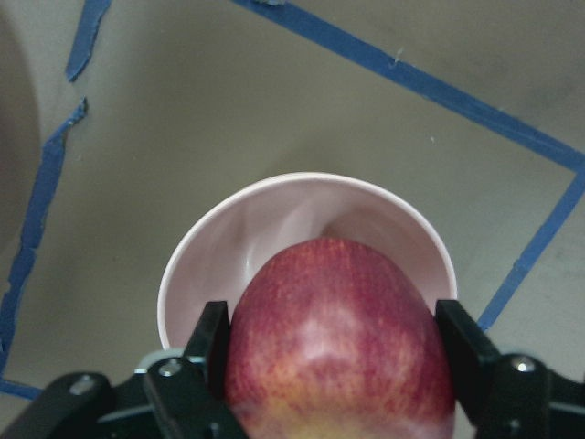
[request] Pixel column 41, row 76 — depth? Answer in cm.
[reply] 18.3
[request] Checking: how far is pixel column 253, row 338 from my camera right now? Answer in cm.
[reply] 12.2
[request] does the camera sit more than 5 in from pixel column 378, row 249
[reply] yes
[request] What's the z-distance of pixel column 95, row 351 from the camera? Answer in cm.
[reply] 23.1
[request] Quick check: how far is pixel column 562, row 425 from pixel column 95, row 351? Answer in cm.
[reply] 21.9
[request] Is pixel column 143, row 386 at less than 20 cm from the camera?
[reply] yes
